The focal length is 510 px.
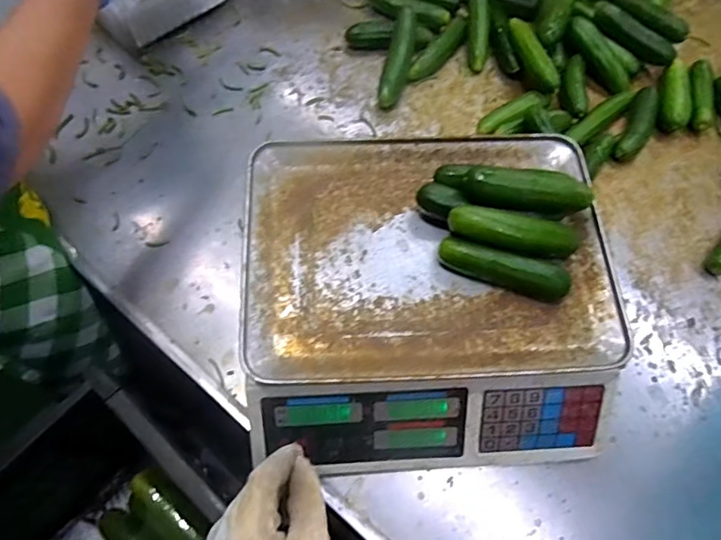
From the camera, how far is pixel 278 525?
335 millimetres

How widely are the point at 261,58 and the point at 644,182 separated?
0.546 metres

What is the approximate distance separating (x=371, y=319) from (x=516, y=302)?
0.439 ft

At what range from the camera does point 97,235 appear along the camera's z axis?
0.588 m

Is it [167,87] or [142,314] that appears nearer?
[142,314]

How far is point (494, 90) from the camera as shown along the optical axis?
2.333ft

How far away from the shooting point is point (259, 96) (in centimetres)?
69.2

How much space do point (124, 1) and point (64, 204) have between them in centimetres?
29.8

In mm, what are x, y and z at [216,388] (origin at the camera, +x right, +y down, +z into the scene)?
(-147, 121, 516)

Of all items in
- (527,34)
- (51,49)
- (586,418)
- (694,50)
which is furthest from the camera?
(694,50)

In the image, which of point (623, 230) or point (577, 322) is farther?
point (623, 230)

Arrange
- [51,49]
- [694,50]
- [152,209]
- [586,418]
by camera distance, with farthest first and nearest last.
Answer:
[694,50]
[152,209]
[586,418]
[51,49]

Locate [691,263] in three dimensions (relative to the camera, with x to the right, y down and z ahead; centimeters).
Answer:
(39.9, -0.8, 60.9)

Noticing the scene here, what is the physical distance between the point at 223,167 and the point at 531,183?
0.379 m

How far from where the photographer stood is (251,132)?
2.173ft

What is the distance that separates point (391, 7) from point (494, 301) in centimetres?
51.1

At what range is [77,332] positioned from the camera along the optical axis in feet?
2.043

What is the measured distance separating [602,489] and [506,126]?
41.8 cm

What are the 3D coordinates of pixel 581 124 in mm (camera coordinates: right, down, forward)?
(295, -194, 674)

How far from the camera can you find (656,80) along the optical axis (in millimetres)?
736

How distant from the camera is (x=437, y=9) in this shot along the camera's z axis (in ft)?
2.428

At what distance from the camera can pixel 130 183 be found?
24.56 inches

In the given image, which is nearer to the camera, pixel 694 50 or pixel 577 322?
pixel 577 322
